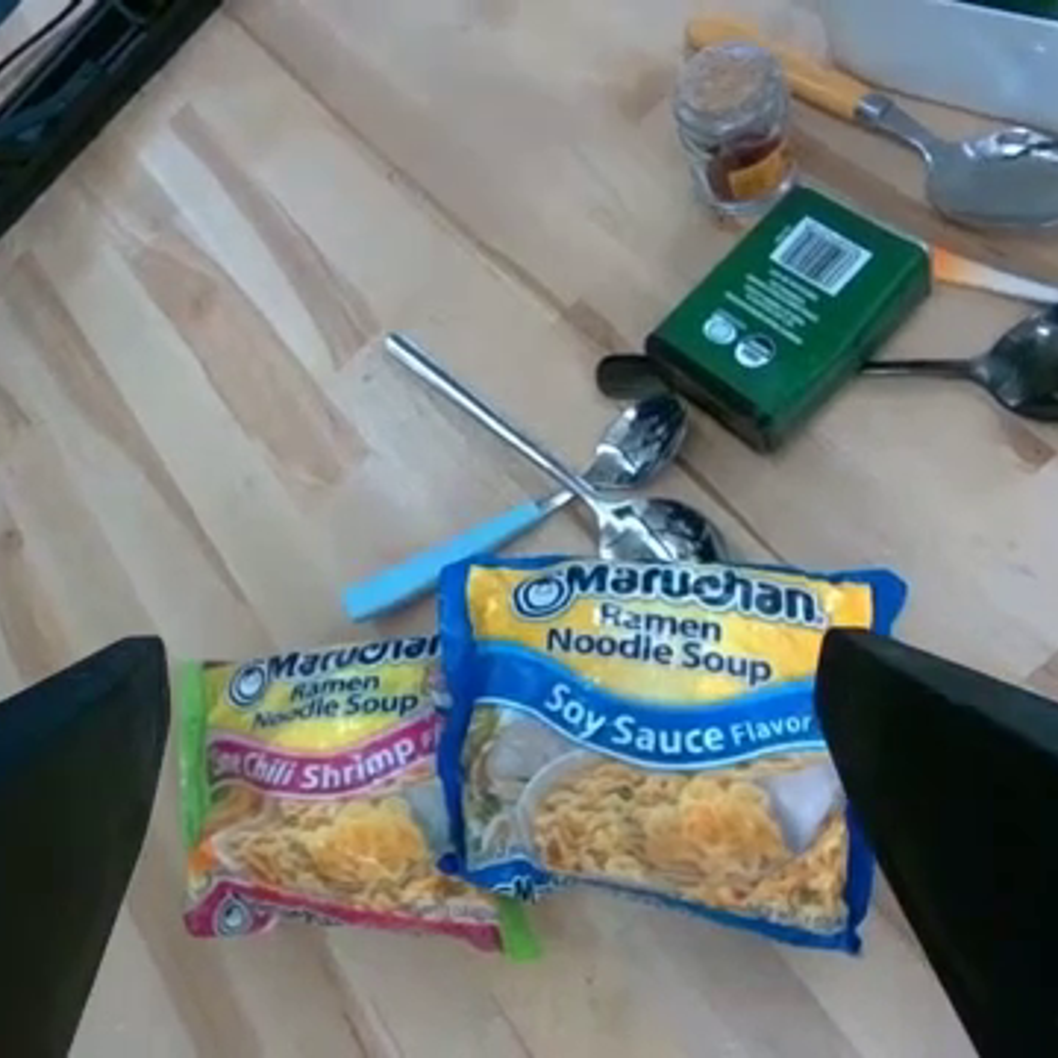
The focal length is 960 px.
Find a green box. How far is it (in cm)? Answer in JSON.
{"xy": [818, 283], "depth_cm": 32.9}
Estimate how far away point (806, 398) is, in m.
0.325
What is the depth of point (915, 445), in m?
0.329
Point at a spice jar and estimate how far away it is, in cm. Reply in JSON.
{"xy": [733, 89], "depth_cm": 33.9}
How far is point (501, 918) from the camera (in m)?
0.300
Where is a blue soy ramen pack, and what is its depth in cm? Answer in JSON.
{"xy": [642, 780], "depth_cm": 28.7}
